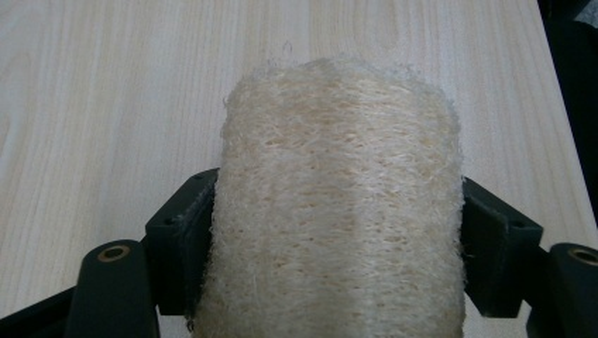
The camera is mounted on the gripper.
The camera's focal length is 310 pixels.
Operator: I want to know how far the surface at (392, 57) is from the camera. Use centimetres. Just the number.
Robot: 13.5
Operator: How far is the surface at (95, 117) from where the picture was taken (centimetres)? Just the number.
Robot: 12.7
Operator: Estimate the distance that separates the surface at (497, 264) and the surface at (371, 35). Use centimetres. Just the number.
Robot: 10.8
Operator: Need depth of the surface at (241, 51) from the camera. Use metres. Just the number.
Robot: 0.136
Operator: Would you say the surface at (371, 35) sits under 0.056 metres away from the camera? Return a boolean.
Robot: false
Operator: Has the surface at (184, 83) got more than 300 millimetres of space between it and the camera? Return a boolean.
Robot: false
